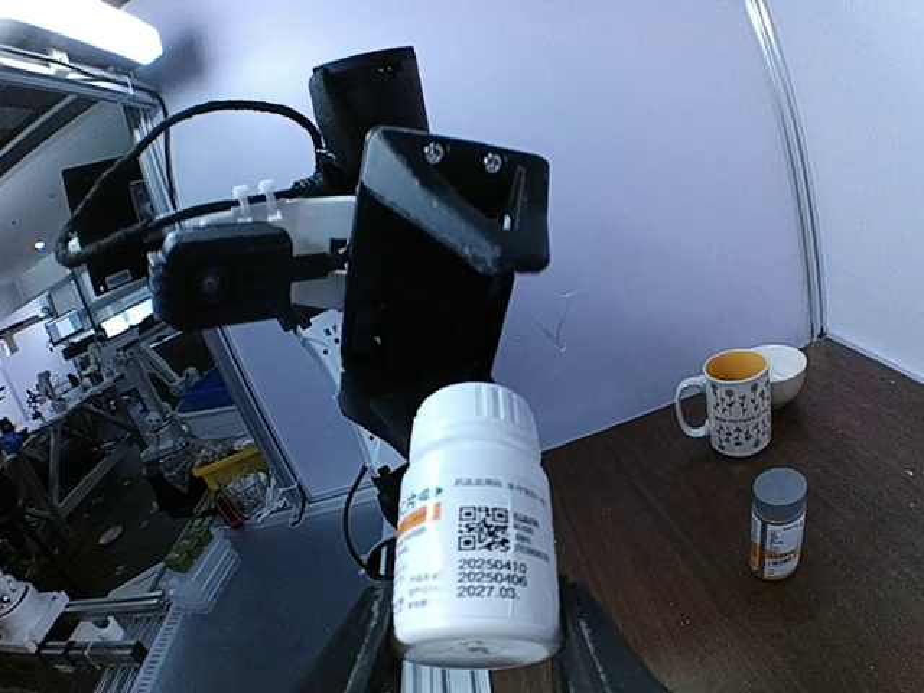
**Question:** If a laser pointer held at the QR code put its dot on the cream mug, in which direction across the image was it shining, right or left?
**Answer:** right

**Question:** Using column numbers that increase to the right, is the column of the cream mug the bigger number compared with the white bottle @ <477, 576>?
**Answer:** yes

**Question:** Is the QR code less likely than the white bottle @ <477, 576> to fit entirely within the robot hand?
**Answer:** no

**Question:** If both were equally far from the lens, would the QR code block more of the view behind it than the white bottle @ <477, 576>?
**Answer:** no

